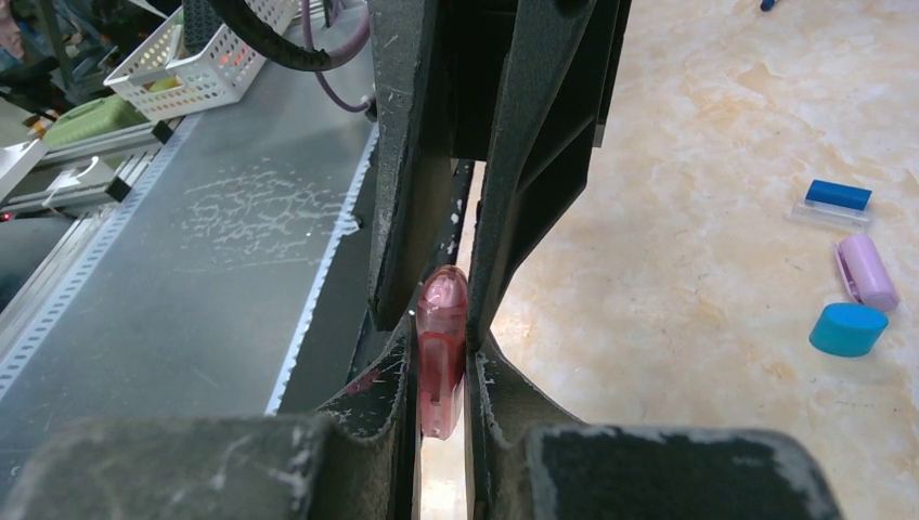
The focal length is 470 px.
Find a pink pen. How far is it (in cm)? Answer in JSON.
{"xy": [438, 319], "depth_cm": 10.6}
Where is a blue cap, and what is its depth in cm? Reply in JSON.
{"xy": [850, 325], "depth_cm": 23.1}
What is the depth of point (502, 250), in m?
0.109
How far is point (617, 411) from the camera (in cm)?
27.4
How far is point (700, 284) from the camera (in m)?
0.302
